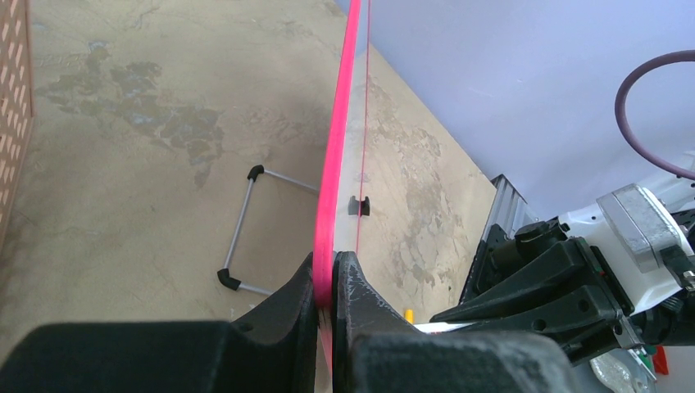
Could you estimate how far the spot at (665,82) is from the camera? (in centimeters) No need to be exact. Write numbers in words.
Sixty-three centimetres.
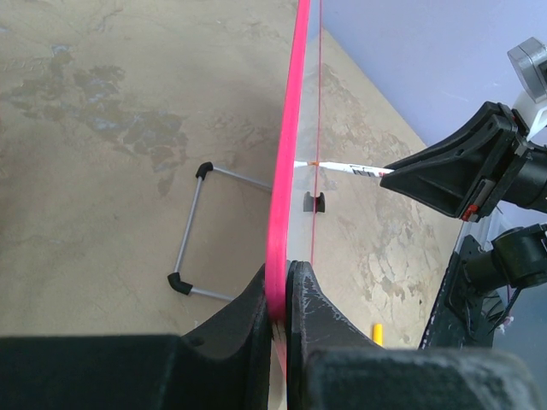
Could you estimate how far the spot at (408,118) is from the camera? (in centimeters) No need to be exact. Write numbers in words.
Eighty-four centimetres.
